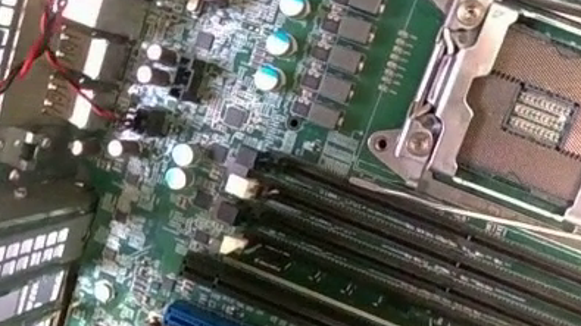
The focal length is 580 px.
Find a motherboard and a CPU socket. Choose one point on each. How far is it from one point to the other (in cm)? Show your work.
Motherboard: at (467, 121), depth ≈ 19.1 cm
CPU socket: at (547, 103), depth ≈ 19.5 cm
Difference across the image ≈ 2.9 cm
Depth difference = 19.5 - 19.1 = 0.4 cm
Total distance = √(difference across the image² + depth difference²) = √(2.9² + 0.4²) = 2.9 cm
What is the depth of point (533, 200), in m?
0.199
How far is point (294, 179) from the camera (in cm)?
21.0
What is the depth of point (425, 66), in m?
0.196
